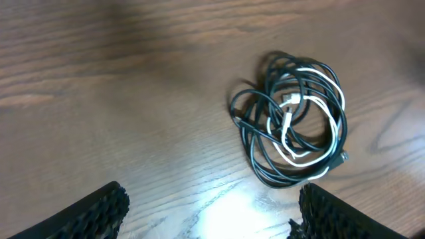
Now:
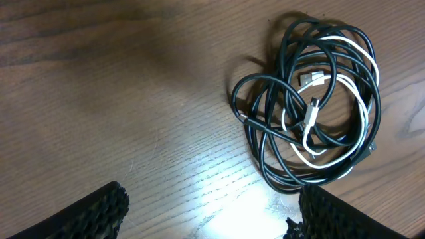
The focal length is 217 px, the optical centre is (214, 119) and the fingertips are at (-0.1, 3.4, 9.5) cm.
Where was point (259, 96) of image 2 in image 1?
[250, 107]
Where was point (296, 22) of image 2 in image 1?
[277, 57]
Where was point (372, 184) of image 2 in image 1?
[349, 191]
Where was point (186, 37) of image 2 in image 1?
[200, 64]
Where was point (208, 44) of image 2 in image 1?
[215, 70]
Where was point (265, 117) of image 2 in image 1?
[255, 122]
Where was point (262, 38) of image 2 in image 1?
[254, 68]
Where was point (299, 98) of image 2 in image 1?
[278, 108]
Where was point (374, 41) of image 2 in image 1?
[340, 75]
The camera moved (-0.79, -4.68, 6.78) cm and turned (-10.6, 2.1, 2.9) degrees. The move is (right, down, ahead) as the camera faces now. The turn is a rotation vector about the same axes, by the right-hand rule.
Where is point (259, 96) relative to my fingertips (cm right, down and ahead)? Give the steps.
Same point in image 1: (250, 107)
Lens distortion: small
Without the rotation = (250, 107) rotated by (10.6, -2.1, -2.9) degrees = (241, 64)
Parallax in y = 64 - 96 = -32 px
Pixels from centre = 64 - 119 = -55 px
Depth = (focal length · move down - pixels from centre · move ahead) / parallax = (217 · (-4.68) - (-55) · 6.78) / (-32) = (-1015.56 - (-372.9)) / (-32) = -642.66 / (-32) = 20.1 cm
Right of the camera = (x - centre x) · depth / focal length = (259 - 214) · 20.1 / 217 = 4.2 cm
Down from the camera = (y - centre y) · depth / focal length = (96 - 119) · 20.1 / 217 = -2.1 cm
From the fingertips = (right, down, depth) - fingertips = (4.2, -2.1, 20.1) - (-0.1, 3.4, 9.5) = (4.3, -5.5, 10.6) cm
Is that point where the fingertips would close? no
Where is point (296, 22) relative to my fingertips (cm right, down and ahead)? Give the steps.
Same point in image 1: (277, 57)
Lens distortion: small
Without the rotation = (277, 57) rotated by (10.6, -2.1, -2.9) degrees = (268, 8)
Parallax in x = 268 - 296 = -28 px
Pixels from centre = 268 - 214 = 54 px
Depth = (focal length · move right - pixels from centre · move ahead) / parallax = (217 · (-0.79) - 54 · 6.78) / (-28) = (-171.43 - 366.12) / (-28) = -537.55 / (-28) = 19.2 cm
Right of the camera ≈ 7.4 cm
Down from the camera ≈ -8.8 cm
From the fingertips = (right, down, depth) - fingertips = (7.4, -8.8, 19.2) - (-0.1, 3.4, 9.5) = (7.5, -12.2, 9.7) cm
Is that point where the fingertips would close? no
